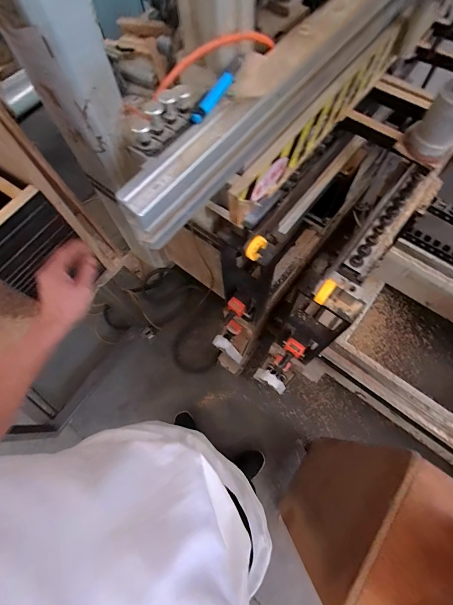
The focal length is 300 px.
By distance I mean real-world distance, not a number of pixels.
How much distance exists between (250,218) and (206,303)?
39.53 inches

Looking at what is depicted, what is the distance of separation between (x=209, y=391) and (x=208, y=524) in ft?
3.931

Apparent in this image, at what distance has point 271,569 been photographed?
1.240 meters

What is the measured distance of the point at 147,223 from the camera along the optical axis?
333mm

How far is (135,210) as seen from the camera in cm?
31.6

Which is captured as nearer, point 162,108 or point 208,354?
point 162,108

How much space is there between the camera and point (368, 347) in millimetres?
1536

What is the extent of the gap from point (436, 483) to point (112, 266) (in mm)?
938

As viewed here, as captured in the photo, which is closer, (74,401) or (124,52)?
(124,52)

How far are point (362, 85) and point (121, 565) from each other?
85.3cm

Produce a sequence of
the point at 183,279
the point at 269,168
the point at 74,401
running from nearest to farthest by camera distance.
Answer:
1. the point at 269,168
2. the point at 74,401
3. the point at 183,279

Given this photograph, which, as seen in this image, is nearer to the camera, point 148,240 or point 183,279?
point 148,240

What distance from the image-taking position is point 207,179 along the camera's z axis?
0.378m

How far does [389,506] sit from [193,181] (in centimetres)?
63.5

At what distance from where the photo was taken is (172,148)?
328mm

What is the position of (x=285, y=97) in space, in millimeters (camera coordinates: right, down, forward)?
(80, -279, 411)

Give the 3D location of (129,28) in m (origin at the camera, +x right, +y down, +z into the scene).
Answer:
(-0.316, -0.886, 0.978)

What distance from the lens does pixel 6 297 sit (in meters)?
0.945

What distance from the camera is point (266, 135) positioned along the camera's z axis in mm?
408

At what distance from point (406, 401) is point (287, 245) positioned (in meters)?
0.731

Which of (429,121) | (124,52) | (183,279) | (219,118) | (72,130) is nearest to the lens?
(219,118)

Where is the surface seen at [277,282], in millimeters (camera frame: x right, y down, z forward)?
(174, -68, 1034)

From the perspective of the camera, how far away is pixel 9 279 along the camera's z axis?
2.187ft
